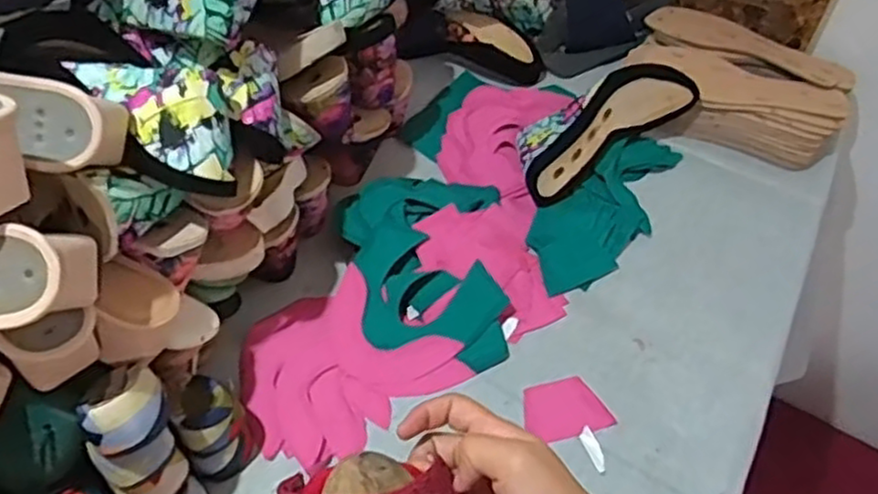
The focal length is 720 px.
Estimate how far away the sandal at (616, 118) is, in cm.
79.8
